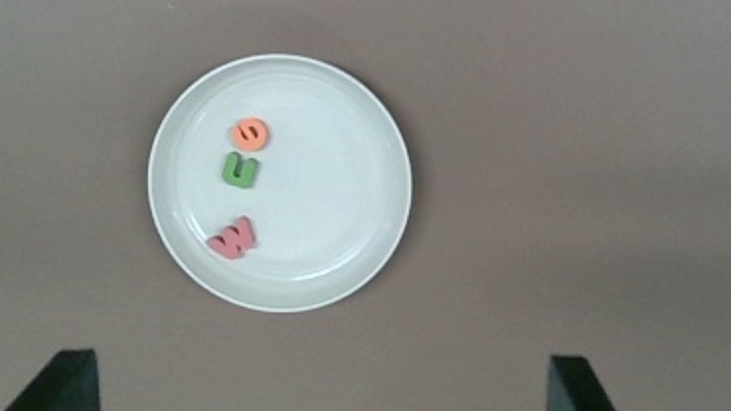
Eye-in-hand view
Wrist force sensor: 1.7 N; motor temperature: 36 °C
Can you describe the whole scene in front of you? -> A round, pale plate rests on a plain brownish-grey surface, with three small coloured letter shapes on its left side: one orange, one green and one pinkish red. The rest of the surface is bare. Two dark gripper fingertips show at the bottom edge of the view.
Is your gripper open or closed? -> Open
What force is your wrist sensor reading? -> My wrist force sensor is reading 1.7 N.
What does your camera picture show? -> It shows a pale round plate holding three small colourful letter-shaped pieces on a plain brownish-grey surface, with dark gripper tips at the bottom edge.
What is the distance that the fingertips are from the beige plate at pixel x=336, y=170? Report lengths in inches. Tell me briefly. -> 16.8 inches, roughly.
